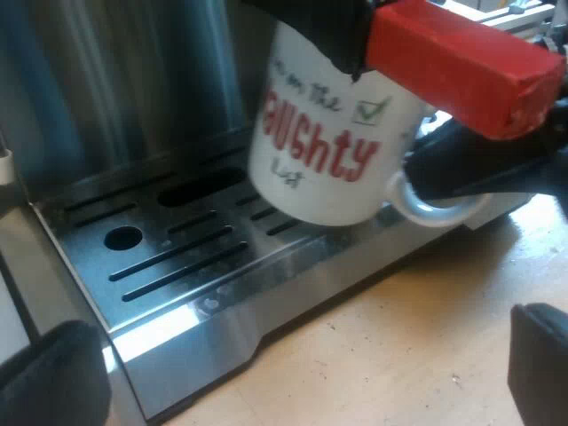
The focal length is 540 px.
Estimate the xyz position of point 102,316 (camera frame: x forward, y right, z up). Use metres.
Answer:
(0.233, -0.081, -0.039)

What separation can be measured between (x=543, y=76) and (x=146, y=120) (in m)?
0.24

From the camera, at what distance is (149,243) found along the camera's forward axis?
27.0cm

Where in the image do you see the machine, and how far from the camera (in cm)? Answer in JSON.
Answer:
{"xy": [115, 80], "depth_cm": 28.4}

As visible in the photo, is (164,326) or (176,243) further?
(176,243)

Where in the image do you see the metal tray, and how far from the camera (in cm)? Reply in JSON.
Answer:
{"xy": [177, 257], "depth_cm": 26.3}

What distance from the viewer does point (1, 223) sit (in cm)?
28.4

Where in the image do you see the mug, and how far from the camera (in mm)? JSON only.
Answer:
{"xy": [319, 151], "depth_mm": 238}

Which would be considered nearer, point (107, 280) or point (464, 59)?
point (464, 59)

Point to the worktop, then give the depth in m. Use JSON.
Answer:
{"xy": [399, 346], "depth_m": 0.291}

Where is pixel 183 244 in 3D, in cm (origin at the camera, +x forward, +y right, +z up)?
(27.0, -5.4, -0.9)

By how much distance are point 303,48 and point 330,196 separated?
73mm

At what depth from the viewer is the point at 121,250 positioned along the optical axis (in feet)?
0.87

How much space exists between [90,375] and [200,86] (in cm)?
23.4

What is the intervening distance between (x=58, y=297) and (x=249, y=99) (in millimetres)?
170

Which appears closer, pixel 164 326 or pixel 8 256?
pixel 164 326

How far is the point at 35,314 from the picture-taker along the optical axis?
0.24 m

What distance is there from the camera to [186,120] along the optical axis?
324 millimetres

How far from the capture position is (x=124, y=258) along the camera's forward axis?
0.854ft

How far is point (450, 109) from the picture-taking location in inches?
5.09

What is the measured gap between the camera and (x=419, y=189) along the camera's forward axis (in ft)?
0.82
